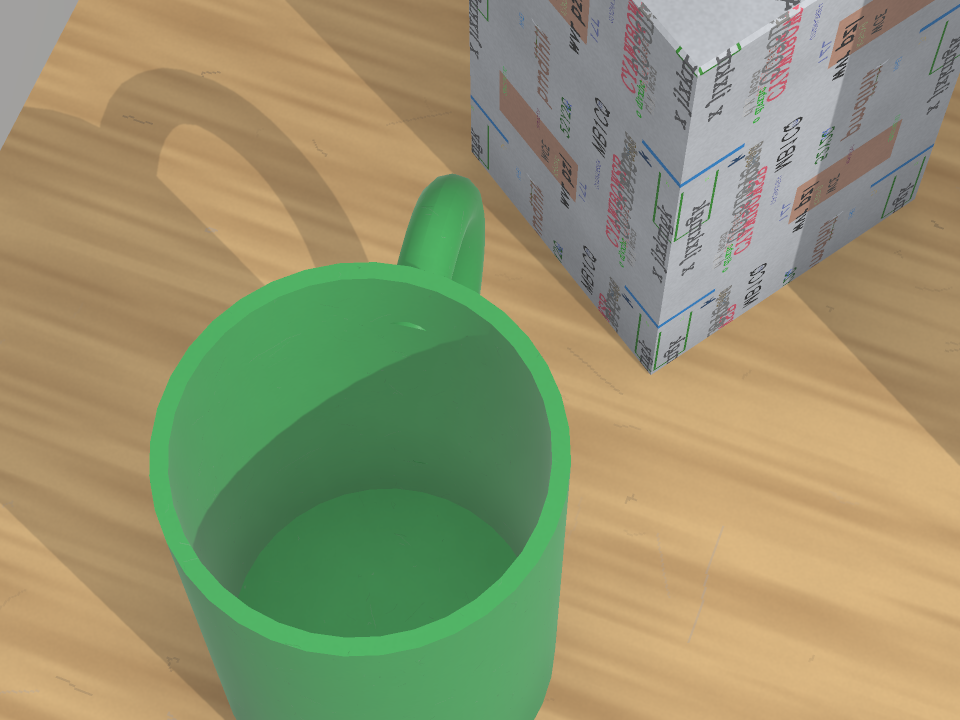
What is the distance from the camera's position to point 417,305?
1.300 feet

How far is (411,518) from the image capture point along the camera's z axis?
0.479 metres

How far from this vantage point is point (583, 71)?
426mm

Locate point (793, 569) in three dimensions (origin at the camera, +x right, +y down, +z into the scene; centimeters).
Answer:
(6.3, 4.2, 47.8)

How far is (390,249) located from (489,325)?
0.123 meters

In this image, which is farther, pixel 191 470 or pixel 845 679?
pixel 845 679

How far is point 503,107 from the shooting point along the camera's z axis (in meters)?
0.478

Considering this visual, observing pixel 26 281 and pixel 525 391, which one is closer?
pixel 525 391

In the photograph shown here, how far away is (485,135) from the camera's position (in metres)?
0.500

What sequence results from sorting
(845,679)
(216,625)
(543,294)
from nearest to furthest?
(216,625), (845,679), (543,294)

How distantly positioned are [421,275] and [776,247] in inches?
4.42

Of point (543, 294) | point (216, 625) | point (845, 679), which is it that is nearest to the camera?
point (216, 625)

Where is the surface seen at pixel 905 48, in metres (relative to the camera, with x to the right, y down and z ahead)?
(0.077, -0.056, 0.431)

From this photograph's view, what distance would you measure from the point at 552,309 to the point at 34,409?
11.0cm

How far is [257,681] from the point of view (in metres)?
0.397

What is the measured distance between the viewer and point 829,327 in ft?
1.638

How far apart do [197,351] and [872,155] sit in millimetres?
154

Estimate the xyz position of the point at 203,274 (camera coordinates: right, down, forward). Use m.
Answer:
(-0.059, -0.018, 0.505)

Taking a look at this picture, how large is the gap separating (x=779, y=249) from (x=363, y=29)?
111mm

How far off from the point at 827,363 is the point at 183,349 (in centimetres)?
13.5

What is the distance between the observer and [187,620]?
475 mm

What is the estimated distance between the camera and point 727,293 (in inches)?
18.97
